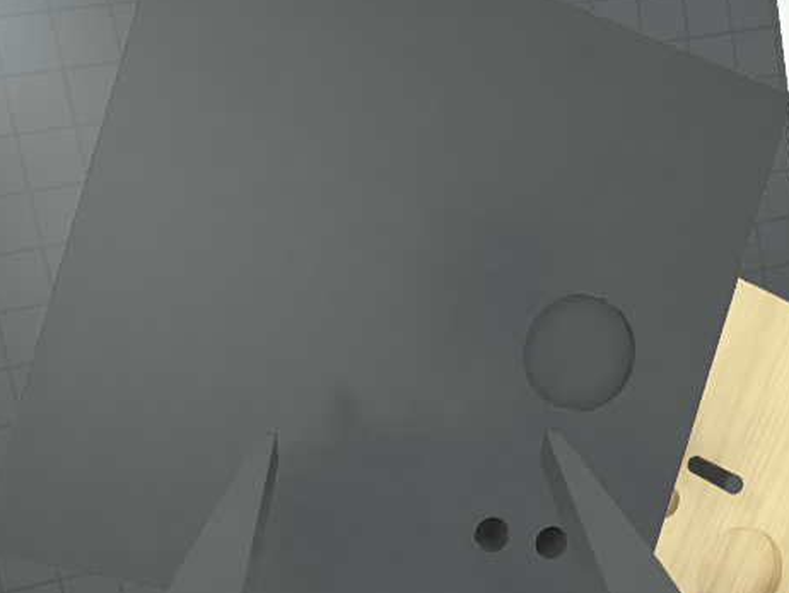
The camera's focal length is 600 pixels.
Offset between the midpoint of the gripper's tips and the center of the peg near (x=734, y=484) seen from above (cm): 17
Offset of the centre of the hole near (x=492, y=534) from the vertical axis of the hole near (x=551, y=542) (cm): 2
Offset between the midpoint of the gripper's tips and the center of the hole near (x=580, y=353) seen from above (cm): 7
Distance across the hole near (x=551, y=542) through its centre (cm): 1
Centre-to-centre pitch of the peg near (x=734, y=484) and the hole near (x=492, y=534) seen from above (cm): 12
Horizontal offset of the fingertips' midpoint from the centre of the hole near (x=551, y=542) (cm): 8
